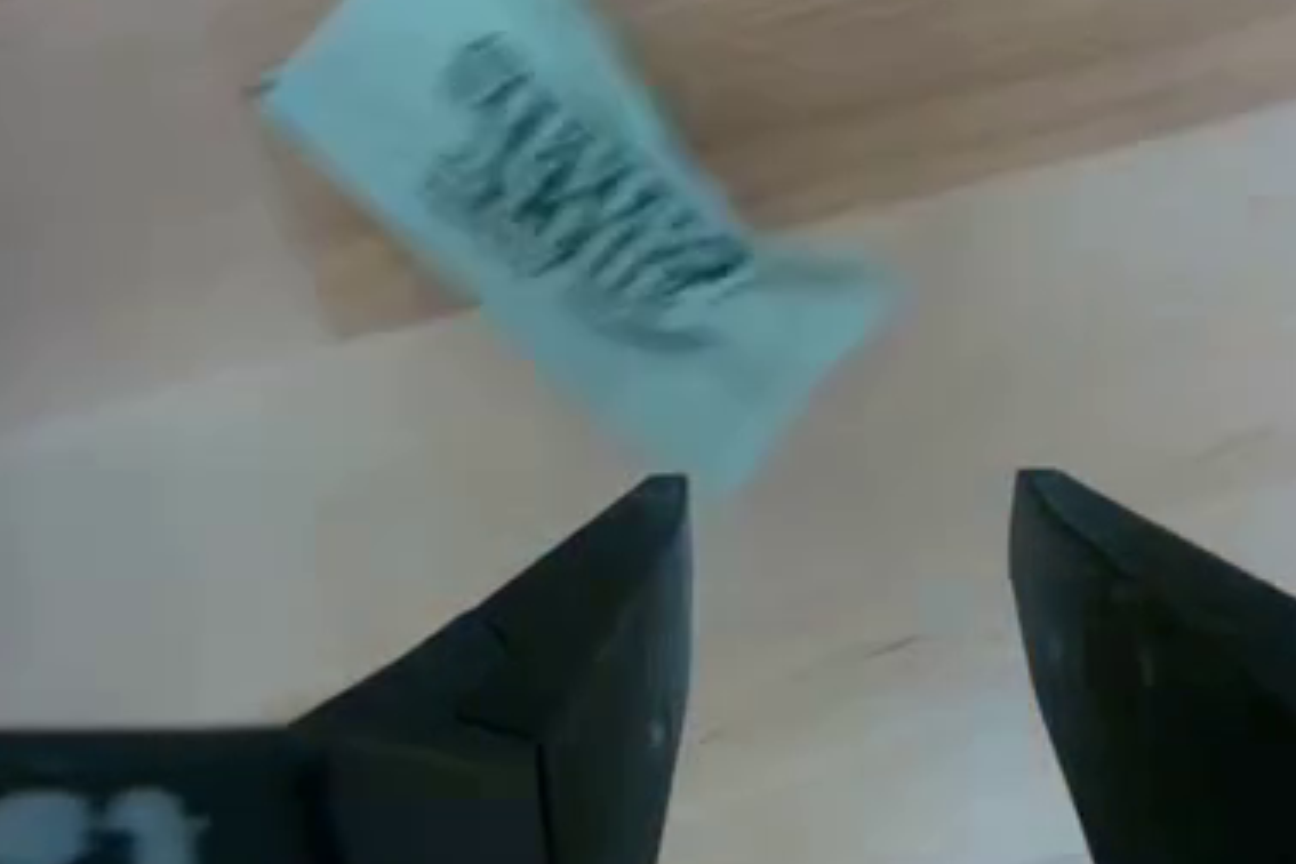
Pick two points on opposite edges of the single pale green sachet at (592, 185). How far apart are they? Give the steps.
Physical size ≈ 2.8 cm
Endpoints: (480, 304), (659, 115)
Size in pixels = √((659 − 480)² + (304 − 115)²) = 260 px
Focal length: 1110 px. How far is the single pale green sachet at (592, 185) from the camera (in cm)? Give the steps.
Distance = focal length × physical size / size in pixels = 1110 × 2.8 / 260 = 12.0 cm
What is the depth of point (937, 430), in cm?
13.0
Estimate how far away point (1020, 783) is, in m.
0.147
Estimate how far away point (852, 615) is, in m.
0.138
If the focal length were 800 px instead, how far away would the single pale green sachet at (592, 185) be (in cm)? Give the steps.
Distance = focal length × physical size / size in pixels = 800 × 2.8 / 260 = 8.6 cm
